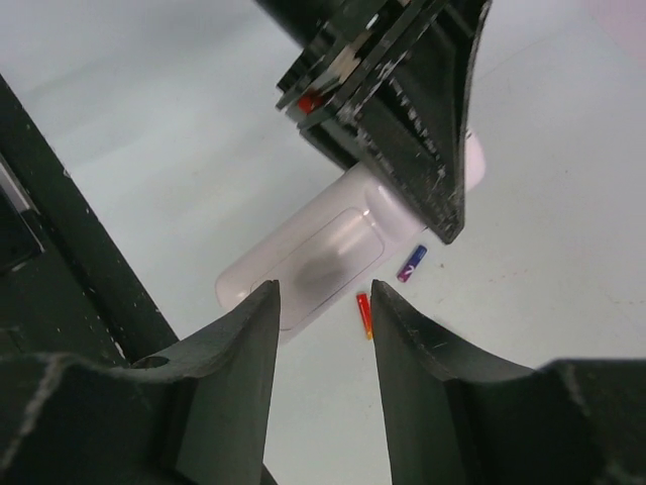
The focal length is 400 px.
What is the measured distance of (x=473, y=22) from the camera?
0.15 m

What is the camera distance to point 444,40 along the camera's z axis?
152 millimetres

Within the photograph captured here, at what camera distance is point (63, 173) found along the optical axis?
36.4cm

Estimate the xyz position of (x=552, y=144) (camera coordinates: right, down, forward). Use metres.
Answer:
(0.279, -0.124, 0.484)

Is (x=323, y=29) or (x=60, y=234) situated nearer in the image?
(x=323, y=29)

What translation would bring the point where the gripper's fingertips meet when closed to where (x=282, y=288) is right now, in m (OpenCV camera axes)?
(-0.018, 0.001, 0.018)

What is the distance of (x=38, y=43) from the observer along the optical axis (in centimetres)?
39.3

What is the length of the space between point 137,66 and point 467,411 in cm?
46.5

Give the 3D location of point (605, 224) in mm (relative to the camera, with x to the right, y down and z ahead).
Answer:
(331, -25, 465)

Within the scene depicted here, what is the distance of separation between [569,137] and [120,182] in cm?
52.2

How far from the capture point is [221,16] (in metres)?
0.44

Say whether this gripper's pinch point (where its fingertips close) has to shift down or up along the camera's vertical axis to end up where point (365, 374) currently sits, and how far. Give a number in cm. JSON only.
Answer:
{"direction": "down", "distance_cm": 10.2}

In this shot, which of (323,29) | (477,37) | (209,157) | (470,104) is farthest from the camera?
(470,104)

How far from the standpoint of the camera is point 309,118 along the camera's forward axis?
17.0 centimetres

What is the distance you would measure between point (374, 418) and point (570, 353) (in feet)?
0.73

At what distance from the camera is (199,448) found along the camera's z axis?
2.49 inches

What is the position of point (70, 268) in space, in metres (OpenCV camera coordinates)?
(-0.224, 0.020, 0.340)

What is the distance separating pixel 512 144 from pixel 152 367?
1.626 ft

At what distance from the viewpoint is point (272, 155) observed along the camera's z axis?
40.8 centimetres

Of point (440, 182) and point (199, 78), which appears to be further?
point (199, 78)

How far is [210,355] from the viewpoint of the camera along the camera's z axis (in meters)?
0.08

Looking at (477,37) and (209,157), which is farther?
(209,157)

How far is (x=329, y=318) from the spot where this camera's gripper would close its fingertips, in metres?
0.23

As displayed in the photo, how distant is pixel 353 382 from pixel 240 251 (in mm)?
160

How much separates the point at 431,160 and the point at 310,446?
277 mm

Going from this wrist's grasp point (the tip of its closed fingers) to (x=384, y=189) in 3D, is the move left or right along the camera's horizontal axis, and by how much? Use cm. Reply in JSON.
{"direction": "right", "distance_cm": 2.6}

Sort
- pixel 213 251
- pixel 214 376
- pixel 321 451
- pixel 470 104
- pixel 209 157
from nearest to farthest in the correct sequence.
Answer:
1. pixel 214 376
2. pixel 321 451
3. pixel 213 251
4. pixel 209 157
5. pixel 470 104
